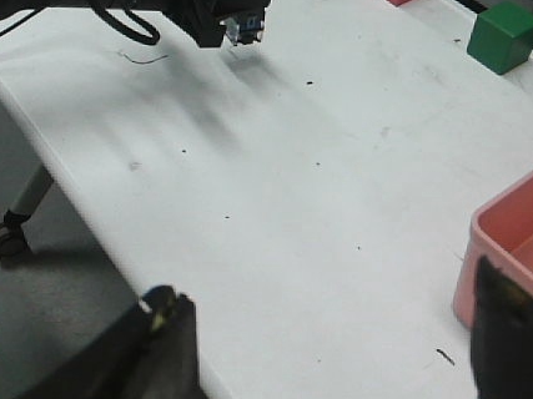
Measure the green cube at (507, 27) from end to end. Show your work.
Real size ≈ 6.7 cm
Edge pixels: (488, 66), (518, 6)
Size in pixels = √((518 − 488)² + (66 − 6)²) = 67 px
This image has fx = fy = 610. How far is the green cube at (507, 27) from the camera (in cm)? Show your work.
Depth = focal length × real size ÷ size in pixels = 610 × 6.7 ÷ 67 = 61.0 cm
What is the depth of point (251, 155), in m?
0.535
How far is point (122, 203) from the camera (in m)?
0.487
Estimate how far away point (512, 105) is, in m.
0.608
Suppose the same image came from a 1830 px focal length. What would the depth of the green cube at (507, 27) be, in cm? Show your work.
Depth = focal length × real size ÷ size in pixels = 1830 × 6.7 ÷ 67 = 183.0 cm
